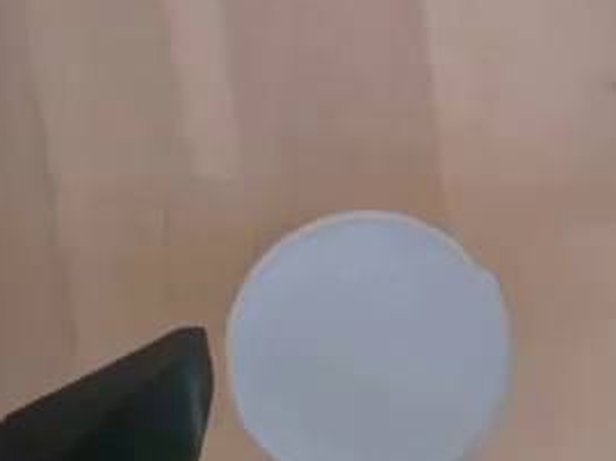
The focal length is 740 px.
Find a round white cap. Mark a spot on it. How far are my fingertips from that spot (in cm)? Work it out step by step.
Where the fingertips would meet: at (460, 381), depth ~ 10.9 cm
Round white cap: at (370, 348), depth ~ 10.7 cm
Ahead = object depth - fingertip depth = 10.7 - 10.9 = -0.2 cm
Right of the fingertips ~ -1.3 cm
Down from the fingertips ~ -0.5 cm
Straight-line distance = sqrt(ahead**2 + right**2 + down**2) = sqrt((-0.2)**2 + (-1.3)**2 + (-0.5)**2) = 1.4 cm
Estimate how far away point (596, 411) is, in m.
0.177
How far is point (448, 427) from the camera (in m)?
0.108
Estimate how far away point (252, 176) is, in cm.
16.9
